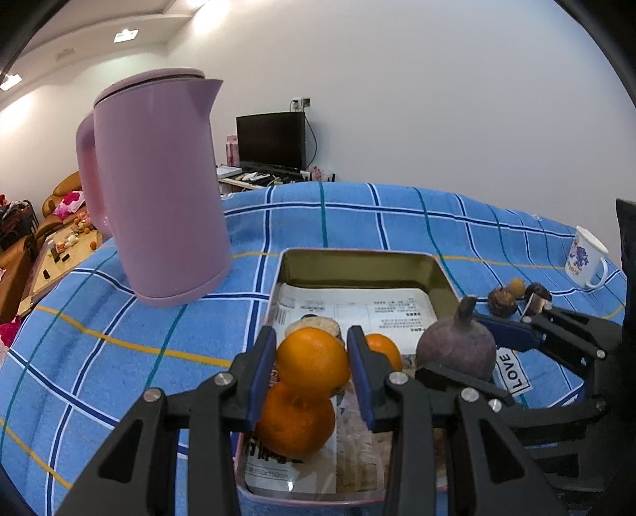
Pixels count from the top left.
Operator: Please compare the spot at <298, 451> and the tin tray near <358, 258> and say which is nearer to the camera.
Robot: the spot at <298, 451>
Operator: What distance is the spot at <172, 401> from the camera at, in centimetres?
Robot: 6.7cm
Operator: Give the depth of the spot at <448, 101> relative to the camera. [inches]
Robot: 35.4in
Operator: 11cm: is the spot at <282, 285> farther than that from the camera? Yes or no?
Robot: yes
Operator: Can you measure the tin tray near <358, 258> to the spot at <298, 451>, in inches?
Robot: 6.8in
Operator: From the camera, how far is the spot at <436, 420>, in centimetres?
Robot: 6.2cm
